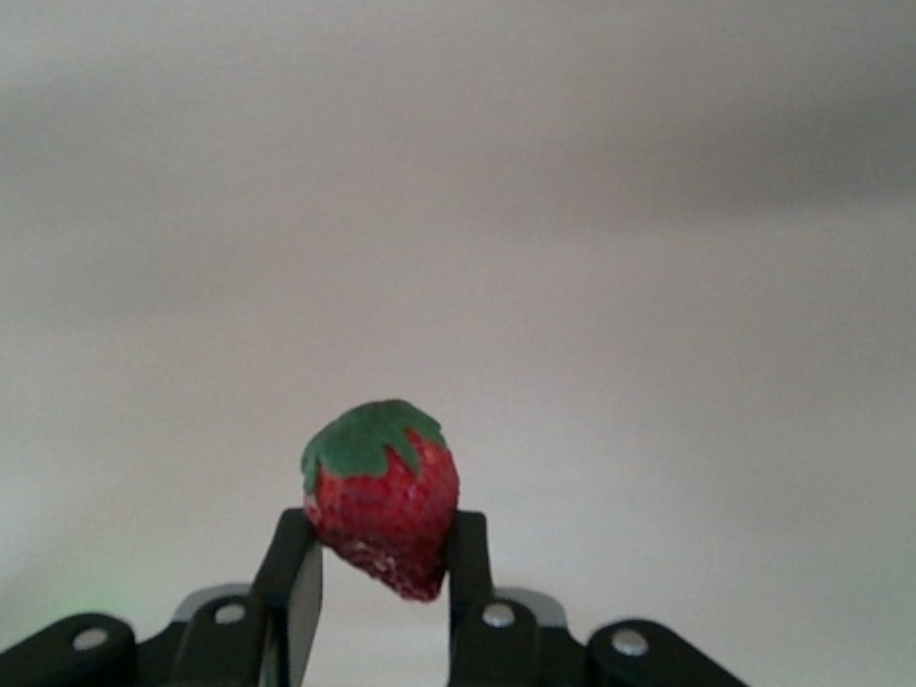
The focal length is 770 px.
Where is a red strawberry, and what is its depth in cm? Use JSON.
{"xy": [382, 482], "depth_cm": 14.0}
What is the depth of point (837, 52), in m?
0.344
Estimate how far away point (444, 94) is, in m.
0.377
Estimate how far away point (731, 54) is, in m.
0.351
